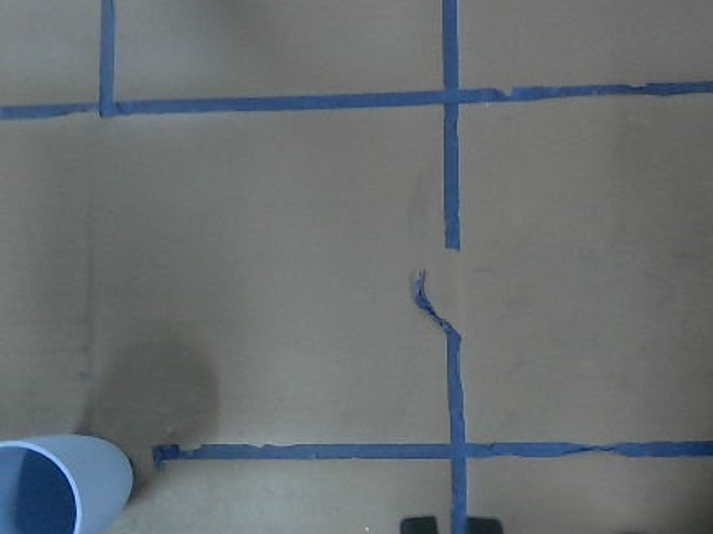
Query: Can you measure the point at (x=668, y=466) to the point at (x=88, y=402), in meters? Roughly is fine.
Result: About 0.39 meters.
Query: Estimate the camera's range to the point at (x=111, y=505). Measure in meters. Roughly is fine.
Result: I'd estimate 0.47 meters.
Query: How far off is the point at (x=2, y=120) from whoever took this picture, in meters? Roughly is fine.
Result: Roughly 0.55 meters.
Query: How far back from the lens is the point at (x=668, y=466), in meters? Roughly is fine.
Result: 0.48 meters.
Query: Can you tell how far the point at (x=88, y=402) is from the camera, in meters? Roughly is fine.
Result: About 0.53 meters.
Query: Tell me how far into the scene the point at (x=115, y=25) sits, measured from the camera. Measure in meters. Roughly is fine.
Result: The depth is 0.55 meters.
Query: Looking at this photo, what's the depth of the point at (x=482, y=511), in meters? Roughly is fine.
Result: About 0.49 meters.
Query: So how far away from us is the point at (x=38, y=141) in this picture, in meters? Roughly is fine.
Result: Roughly 0.55 meters from the viewpoint.
